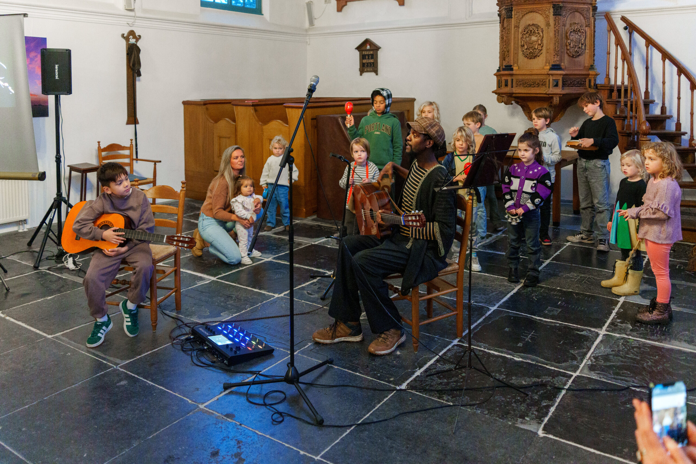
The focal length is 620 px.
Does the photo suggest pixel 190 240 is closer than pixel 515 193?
Yes

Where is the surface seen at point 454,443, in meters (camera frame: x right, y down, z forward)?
(0.49, 0.97, 2.86)

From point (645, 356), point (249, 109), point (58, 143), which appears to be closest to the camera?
point (645, 356)

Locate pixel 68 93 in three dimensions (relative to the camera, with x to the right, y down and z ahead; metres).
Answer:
(-2.61, -1.29, 5.81)

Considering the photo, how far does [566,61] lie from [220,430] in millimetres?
6208

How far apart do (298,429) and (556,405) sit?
1.33m

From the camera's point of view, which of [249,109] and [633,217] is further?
[249,109]

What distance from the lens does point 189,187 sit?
8828mm

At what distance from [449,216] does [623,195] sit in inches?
73.4

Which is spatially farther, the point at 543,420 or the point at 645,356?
the point at 645,356

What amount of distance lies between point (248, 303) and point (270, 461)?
6.80ft

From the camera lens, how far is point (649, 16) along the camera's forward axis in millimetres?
7648

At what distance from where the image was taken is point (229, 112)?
28.6 feet

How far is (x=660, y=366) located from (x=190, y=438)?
8.76 ft

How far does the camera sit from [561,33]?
23.9ft

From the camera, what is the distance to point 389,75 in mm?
10047

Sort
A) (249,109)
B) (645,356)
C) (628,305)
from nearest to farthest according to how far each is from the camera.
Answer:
1. (645,356)
2. (628,305)
3. (249,109)

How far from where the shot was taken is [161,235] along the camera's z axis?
3898 millimetres

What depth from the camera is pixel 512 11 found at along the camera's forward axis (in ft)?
24.8

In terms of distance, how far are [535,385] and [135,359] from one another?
2336 mm

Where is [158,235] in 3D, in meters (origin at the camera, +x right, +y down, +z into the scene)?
(-1.20, 0.02, 3.97)

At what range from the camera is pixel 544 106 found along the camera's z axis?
25.7 feet

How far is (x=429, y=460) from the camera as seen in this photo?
8.95 feet
